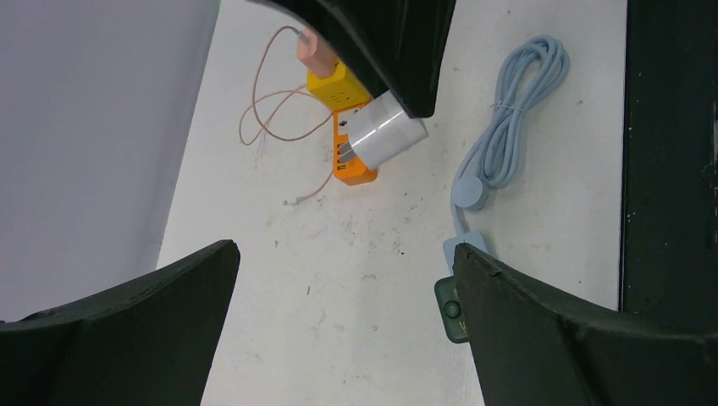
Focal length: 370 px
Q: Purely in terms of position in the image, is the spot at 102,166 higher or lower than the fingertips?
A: higher
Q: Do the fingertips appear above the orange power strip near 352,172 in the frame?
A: no
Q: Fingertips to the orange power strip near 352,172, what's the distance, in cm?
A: 32.3
